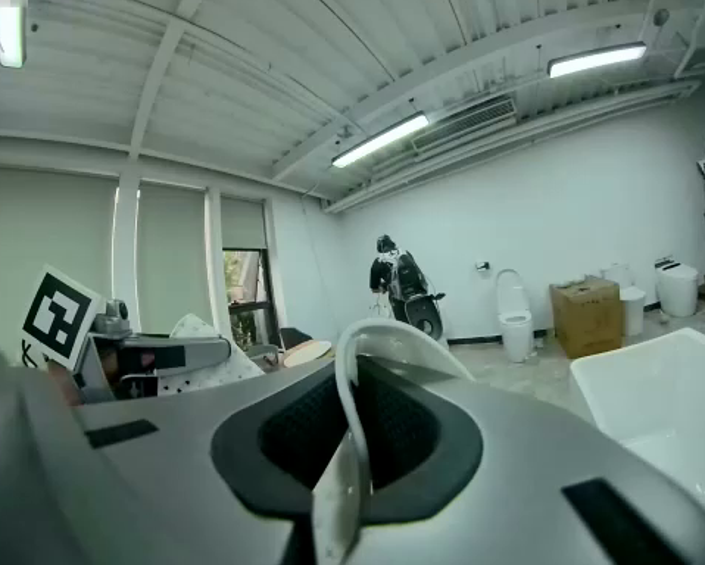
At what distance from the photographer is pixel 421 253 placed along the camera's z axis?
3285 mm

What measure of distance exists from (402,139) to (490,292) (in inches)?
94.71

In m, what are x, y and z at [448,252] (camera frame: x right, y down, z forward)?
(1.384, -0.410, 3.052)

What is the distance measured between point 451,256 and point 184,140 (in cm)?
370.4

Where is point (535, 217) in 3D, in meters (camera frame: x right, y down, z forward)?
(2.361, -0.763, 2.312)

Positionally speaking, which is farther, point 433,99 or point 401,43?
point 433,99

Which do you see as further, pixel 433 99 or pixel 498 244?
pixel 498 244

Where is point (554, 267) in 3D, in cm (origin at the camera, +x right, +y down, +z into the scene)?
(255.3, -10.5, 226.5)

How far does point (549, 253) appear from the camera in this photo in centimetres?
227.4

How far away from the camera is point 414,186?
10.363ft

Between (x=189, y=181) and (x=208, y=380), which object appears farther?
(x=189, y=181)

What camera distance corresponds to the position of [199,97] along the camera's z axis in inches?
51.89

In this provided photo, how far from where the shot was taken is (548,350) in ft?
6.83

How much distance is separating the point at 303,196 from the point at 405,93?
237.0 centimetres

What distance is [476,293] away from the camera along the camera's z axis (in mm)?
2902

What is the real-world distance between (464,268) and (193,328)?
3.26 m

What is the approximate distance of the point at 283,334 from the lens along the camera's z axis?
8.286ft

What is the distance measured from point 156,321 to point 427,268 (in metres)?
3.51

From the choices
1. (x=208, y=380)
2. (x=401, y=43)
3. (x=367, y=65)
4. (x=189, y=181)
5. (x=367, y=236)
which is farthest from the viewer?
(x=367, y=236)

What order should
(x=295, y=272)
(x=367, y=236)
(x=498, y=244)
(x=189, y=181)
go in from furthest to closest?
1. (x=367, y=236)
2. (x=295, y=272)
3. (x=498, y=244)
4. (x=189, y=181)

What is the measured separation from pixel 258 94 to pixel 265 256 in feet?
7.01

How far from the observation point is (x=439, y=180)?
9.715 ft

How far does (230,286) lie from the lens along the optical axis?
2740mm
